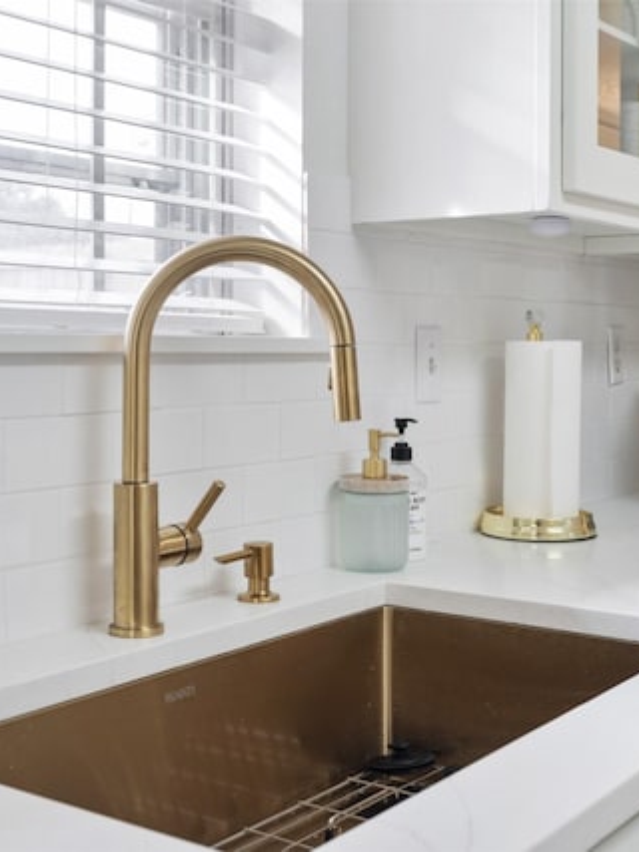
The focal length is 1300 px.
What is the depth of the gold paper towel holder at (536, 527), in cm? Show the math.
Edge pixels: (477, 523), (596, 527)
True span ≈ 18.8 cm
Apparent span = √((596 - 477)² + (527 - 523)²) = 119 px
Depth = focal length × true span / apparent span = 1300 × 18.8 / 119 = 205.4 cm
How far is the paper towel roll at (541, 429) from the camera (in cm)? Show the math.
Edge pixels: (543, 339), (541, 519)
True span ≈ 28.5 cm
Apparent span = √((543 - 541)² + (519 - 339)²) = 180 px
Depth = focal length × true span / apparent span = 1300 × 28.5 / 180 = 205.8 cm
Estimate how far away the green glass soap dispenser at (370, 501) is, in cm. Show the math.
Edge pixels: (371, 428), (371, 573)
True span ≈ 19.6 cm
Apparent span = 573 - 428 = 145 px
Depth = focal length × true span / apparent span = 1300 × 19.6 / 145 = 175.7 cm
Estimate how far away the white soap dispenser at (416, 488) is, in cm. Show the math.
Edge pixels: (398, 416), (421, 557)
True span ≈ 20.3 cm
Apparent span = √((421 - 398)² + (557 - 416)²) = 143 px
Depth = focal length × true span / apparent span = 1300 × 20.3 / 143 = 184.5 cm
